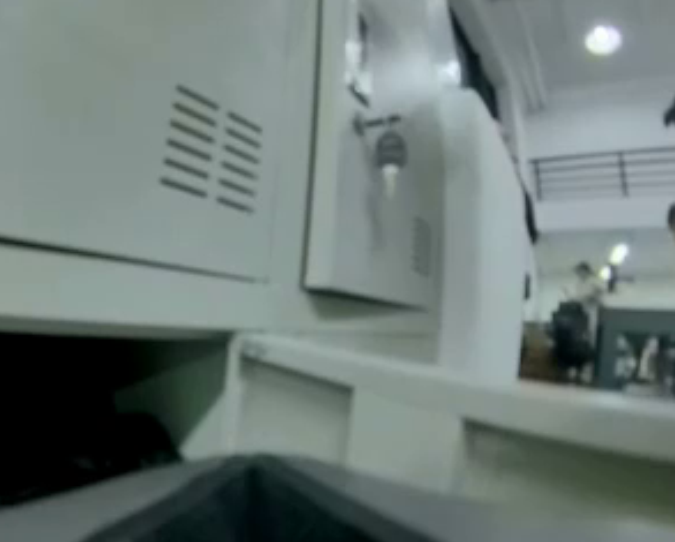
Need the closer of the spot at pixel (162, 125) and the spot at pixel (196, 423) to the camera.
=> the spot at pixel (162, 125)
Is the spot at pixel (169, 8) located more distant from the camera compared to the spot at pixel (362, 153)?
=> no
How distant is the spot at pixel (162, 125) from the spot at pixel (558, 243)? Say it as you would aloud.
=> six hundred eighty-seven centimetres
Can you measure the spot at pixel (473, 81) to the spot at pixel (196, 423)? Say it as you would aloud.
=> five hundred forty-eight centimetres
